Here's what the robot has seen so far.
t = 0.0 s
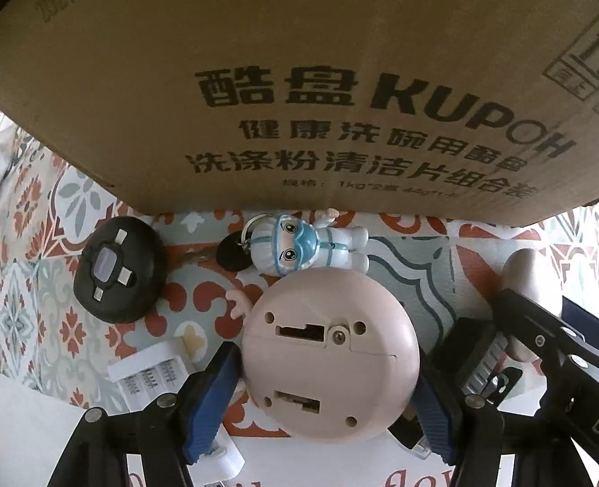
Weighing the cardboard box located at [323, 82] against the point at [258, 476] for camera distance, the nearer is the cardboard box located at [323, 82].
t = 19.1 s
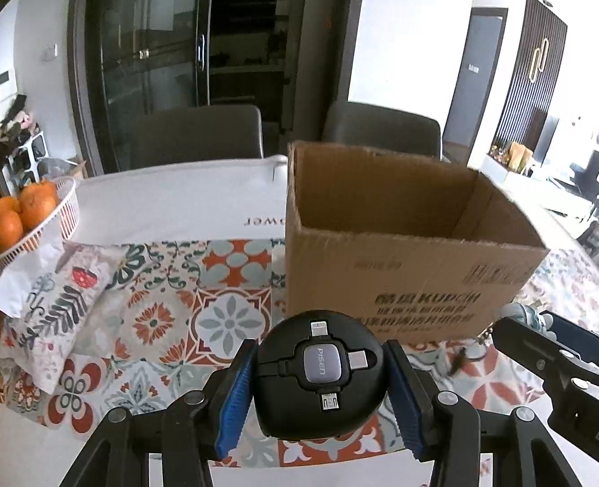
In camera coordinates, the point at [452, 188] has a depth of 30 centimeters.
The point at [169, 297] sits 31 centimeters from the camera.
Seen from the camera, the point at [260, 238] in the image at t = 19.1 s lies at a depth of 40 centimeters.
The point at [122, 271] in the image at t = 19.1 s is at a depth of 33 centimeters.
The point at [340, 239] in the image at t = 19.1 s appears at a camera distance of 17 centimeters.
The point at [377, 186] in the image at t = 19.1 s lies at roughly 30 centimeters from the camera.
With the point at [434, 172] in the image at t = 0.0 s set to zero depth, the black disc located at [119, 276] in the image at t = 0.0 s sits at 2 centimeters.
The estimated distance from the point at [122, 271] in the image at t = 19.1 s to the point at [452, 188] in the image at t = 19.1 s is 45 centimeters.
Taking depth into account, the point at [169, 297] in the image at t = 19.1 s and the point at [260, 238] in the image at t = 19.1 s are 15 centimeters apart.
